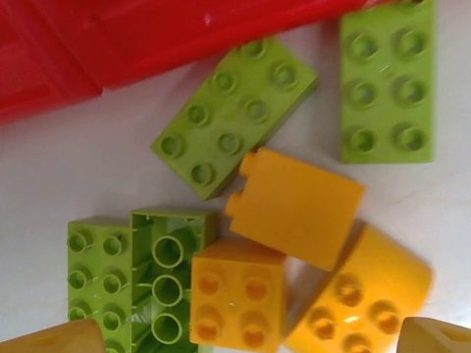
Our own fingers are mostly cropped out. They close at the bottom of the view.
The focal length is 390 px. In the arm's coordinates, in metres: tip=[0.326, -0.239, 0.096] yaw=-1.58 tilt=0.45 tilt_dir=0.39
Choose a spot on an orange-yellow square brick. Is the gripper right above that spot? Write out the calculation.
Orange-yellow square brick: pixel (238, 295)
Going straight down, the gripper lands at: (269, 295)
Error right in the image ≈ -0.010 m
Error up in the image ≈ 0.000 m
Image right, in the arm's axes = (cos(yaw), sin(yaw)) = (cos(-1.58), sin(-1.58)) = (-0.009, -1.000)
Image up, in the arm's axes = (-sin(yaw), cos(yaw)) = (1.000, -0.009)
Move = error right * image right + error up * image up = -0.010 * (-0.009, -1.000) + 0.000 * (1.000, -0.009) = (0.000, 0.010) m
Target = tip + move = (0.326, -0.239) + (0.000, 0.010) = (0.326, -0.229) m
Distance to move = sqrt(0.000^2 + 0.010^2) = 0.010 m
Lined up (within 0.02 m)? 0.010 < 0.02, so yes
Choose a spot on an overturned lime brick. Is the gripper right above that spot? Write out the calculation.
Overturned lime brick: pixel (169, 290)
Going straight down, the gripper lands at: (269, 295)
Error right in the image ≈ -0.045 m
Error up in the image ≈ -0.006 m
Image right, in the arm's axes = (cos(yaw), sin(yaw)) = (cos(-1.58), sin(-1.58)) = (-0.009, -1.000)
Image up, in the arm's axes = (-sin(yaw), cos(yaw)) = (1.000, -0.009)
Move = error right * image right + error up * image up = -0.045 * (-0.009, -1.000) + (-0.006) * (1.000, -0.009) = (-0.006, 0.045) m
Target = tip + move = (0.326, -0.239) + (-0.006, 0.045) = (0.320, -0.194) m
Distance to move = sqrt((-0.006)^2 + 0.045^2) = 0.045 m
Lined up (within 0.02 m)? 0.045 >= 0.02, so no
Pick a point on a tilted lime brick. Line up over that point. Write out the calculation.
Tilted lime brick: pixel (234, 118)
Going straight down, the gripper lands at: (269, 295)
Error right in the image ≈ -0.015 m
Error up in the image ≈ 0.063 m
Image right, in the arm's axes = (cos(yaw), sin(yaw)) = (cos(-1.58), sin(-1.58)) = (-0.009, -1.000)
Image up, in the arm's axes = (-sin(yaw), cos(yaw)) = (1.000, -0.009)
Move = error right * image right + error up * image up = -0.015 * (-0.009, -1.000) + 0.063 * (1.000, -0.009) = (0.063, 0.014) m
Target = tip + move = (0.326, -0.239) + (0.063, 0.014) = (0.389, -0.225) m
Distance to move = sqrt(0.063^2 + 0.014^2) = 0.065 m
Lined up before moving (within 0.02 m)? 0.065 >= 0.02, so no
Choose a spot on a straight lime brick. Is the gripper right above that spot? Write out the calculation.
Straight lime brick: pixel (388, 88)
Going straight down, the gripper lands at: (269, 295)
Error right in the image ≈ 0.040 m
Error up in the image ≈ 0.070 m
Image right, in the arm's axes = (cos(yaw), sin(yaw)) = (cos(-1.58), sin(-1.58)) = (-0.009, -1.000)
Image up, in the arm's axes = (-sin(yaw), cos(yaw)) = (1.000, -0.009)
Move = error right * image right + error up * image up = 0.040 * (-0.009, -1.000) + 0.070 * (1.000, -0.009) = (0.070, -0.041) m
Target = tip + move = (0.326, -0.239) + (0.070, -0.041) = (0.396, -0.280) m
Distance to move = sqrt(0.070^2 + (-0.041)^2) = 0.081 m
Lined up (within 0.02 m)? 0.081 >= 0.02, so no
